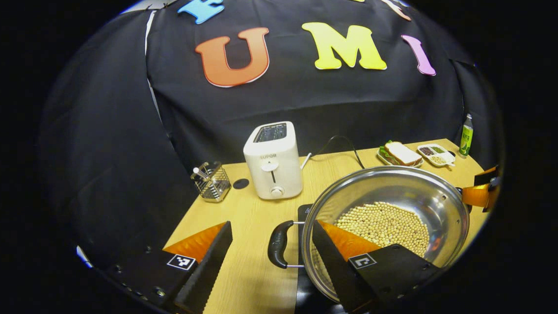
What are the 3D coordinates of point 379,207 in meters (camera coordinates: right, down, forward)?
(0.175, 0.100, 0.220)

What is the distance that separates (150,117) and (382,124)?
0.95 meters

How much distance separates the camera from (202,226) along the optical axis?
31.0cm

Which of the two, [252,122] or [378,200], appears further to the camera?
[252,122]

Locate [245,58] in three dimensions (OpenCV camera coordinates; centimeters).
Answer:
(-11.7, -40.4, 45.3)

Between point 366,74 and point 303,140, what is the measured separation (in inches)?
15.87

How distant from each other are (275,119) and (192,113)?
33.0 centimetres

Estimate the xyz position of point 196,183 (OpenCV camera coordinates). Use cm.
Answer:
(-21.9, 8.1, 37.1)

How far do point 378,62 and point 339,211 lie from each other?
2.104 ft

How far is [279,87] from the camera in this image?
19.74 inches

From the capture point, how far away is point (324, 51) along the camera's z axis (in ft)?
1.41

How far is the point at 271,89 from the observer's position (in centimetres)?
50.5

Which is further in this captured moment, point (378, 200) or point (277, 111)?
point (277, 111)

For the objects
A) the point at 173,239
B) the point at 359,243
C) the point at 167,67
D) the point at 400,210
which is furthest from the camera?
the point at 167,67

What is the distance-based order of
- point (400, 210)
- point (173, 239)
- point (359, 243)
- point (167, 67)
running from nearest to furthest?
point (359, 243), point (400, 210), point (173, 239), point (167, 67)

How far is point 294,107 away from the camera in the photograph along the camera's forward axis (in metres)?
0.53

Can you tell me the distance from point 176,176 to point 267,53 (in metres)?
0.67

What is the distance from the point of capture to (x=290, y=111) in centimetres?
53.8

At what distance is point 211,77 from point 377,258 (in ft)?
2.15

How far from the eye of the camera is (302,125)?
21.98 inches

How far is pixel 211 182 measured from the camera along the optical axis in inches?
14.37

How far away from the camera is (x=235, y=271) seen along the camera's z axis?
0.20 metres

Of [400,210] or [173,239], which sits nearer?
[400,210]
